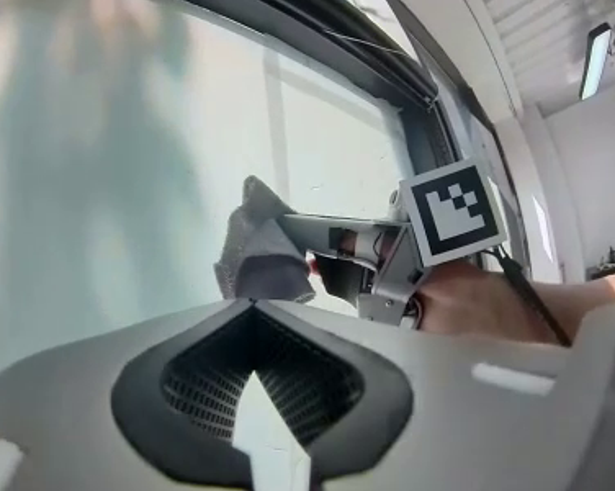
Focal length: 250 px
Operator: Which of these is closer to the viewer: pixel (97, 33) or pixel (332, 72)?
Robot: pixel (97, 33)
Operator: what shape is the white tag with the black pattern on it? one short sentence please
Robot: the tag is square.
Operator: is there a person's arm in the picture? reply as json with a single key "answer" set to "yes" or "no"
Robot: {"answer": "yes"}
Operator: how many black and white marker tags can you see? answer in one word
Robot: one
